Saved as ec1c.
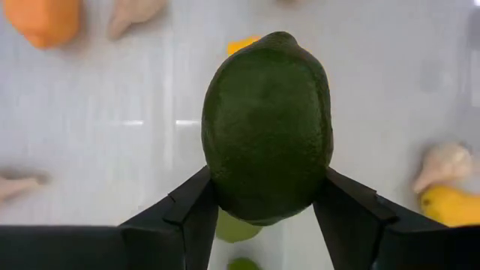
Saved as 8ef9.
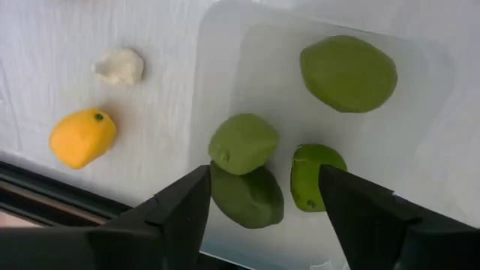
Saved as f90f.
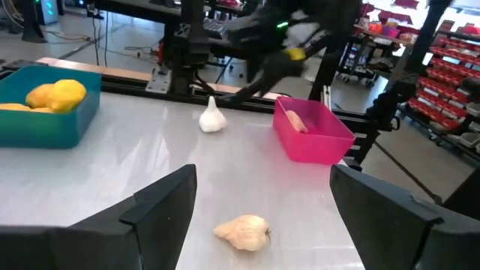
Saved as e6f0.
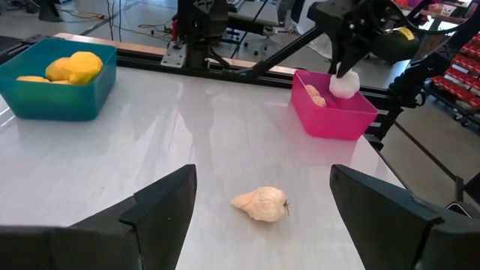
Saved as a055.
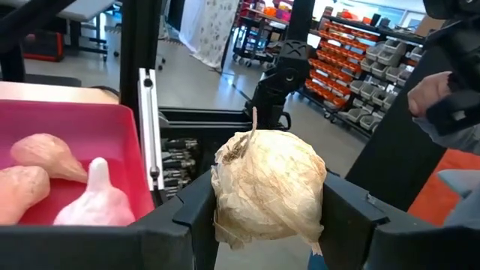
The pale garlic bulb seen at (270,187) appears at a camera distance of 8 cm.
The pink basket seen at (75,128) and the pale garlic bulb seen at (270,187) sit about 27 cm from each other.
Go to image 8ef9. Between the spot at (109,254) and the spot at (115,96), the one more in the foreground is the spot at (109,254).
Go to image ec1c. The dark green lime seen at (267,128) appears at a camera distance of 8 cm.
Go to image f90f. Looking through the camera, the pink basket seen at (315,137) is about 45 cm away.
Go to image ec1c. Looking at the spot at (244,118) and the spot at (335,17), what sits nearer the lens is the spot at (244,118).
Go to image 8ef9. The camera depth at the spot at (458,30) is 16 cm.
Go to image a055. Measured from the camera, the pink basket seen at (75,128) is 27 cm away.
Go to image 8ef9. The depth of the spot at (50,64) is 25 cm.
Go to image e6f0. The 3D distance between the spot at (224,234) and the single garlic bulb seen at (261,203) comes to 6 cm.
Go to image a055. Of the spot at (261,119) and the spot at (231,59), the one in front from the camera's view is the spot at (261,119).
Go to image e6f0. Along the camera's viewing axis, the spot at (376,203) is 8 cm out.
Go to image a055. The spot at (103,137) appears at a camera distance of 28 cm.
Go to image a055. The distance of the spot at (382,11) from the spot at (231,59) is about 246 cm.
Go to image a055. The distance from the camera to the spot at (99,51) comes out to 296 cm.
